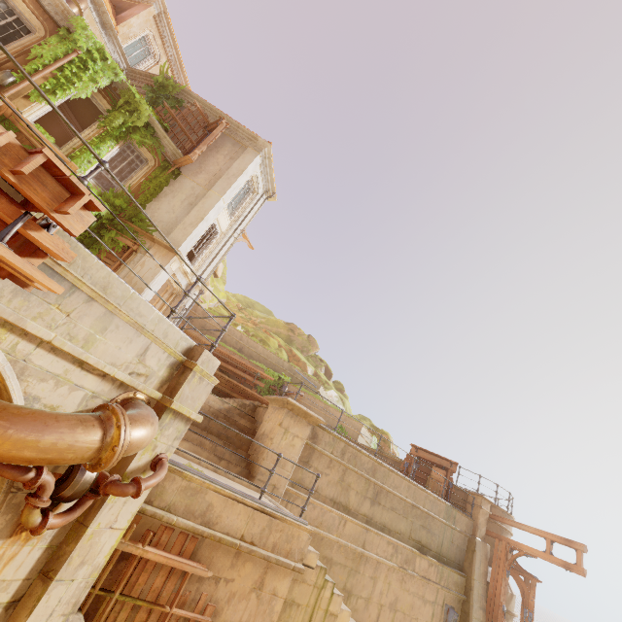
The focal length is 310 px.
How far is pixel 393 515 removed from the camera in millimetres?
11625

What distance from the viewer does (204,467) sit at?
7816 millimetres

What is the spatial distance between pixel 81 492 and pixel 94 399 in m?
1.09

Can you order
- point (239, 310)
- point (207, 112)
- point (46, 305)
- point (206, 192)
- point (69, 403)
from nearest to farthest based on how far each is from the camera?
point (46, 305) → point (69, 403) → point (206, 192) → point (207, 112) → point (239, 310)

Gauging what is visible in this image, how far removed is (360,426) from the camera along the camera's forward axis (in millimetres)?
19172

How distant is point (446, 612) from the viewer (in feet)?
38.9

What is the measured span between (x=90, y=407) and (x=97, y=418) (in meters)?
0.82

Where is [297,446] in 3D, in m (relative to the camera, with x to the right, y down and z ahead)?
(-0.40, 4.08, 9.37)

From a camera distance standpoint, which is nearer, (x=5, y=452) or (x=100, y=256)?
(x=5, y=452)

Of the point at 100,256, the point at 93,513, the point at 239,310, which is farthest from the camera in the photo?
the point at 239,310

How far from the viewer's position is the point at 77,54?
11742mm

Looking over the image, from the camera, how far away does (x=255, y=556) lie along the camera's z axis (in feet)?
19.5

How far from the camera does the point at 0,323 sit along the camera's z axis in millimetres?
3160

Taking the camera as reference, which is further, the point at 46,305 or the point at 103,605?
the point at 103,605

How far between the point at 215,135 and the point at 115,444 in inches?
640

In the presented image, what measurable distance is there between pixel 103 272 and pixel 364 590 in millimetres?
12318

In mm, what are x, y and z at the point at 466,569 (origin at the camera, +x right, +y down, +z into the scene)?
(6501, 10754, 12961)

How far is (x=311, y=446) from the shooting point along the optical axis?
33.4ft

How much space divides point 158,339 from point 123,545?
3273 millimetres

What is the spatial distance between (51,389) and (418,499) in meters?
13.2

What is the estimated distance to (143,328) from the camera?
4.48 m

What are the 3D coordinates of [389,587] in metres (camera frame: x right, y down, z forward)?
(2.70, 9.54, 10.73)

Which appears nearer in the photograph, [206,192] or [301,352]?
[206,192]
